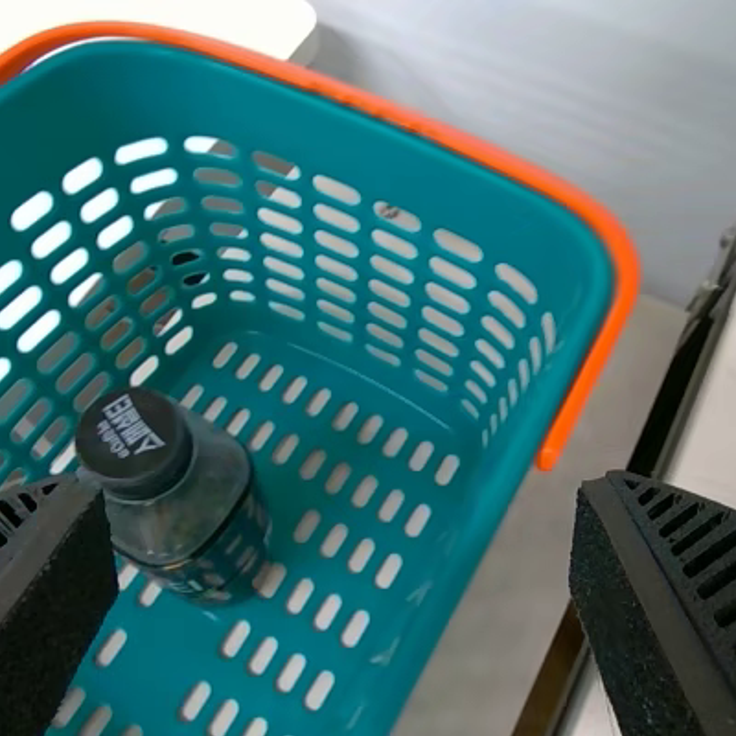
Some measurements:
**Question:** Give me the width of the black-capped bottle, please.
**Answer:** 0.063 m.

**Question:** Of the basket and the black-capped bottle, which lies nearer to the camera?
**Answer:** The black-capped bottle.

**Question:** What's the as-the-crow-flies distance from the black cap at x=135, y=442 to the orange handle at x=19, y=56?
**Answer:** 0.174 m.

